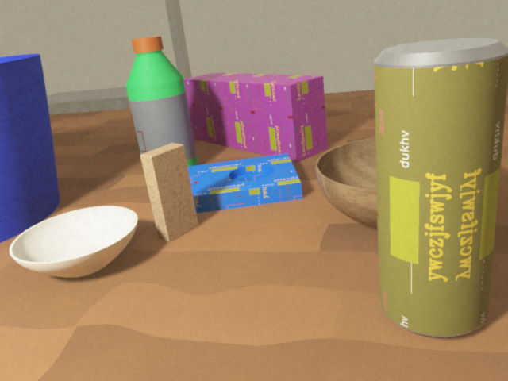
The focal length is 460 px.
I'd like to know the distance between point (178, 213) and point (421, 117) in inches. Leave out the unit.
8.5
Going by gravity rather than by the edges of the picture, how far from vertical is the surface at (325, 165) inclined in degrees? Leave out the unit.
9
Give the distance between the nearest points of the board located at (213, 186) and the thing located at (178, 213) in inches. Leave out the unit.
0.7
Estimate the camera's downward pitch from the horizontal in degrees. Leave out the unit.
22
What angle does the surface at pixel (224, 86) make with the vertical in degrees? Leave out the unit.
1
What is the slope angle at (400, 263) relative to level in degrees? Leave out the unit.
90
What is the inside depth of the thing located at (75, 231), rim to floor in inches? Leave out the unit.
0.9
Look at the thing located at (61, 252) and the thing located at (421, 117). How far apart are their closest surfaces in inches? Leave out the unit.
6.5
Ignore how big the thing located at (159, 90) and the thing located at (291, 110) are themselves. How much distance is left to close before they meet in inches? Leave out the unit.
2.3
